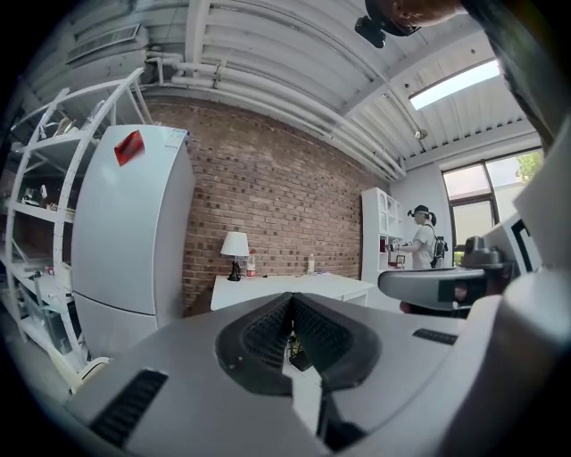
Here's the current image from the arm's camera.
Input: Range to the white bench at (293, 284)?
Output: 98.2cm
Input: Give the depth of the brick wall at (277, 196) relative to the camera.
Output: 129.2cm
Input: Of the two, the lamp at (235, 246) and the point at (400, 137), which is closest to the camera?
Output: the lamp at (235, 246)
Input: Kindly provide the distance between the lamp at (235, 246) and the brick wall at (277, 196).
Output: 64.9cm
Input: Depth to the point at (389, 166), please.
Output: 202.8cm
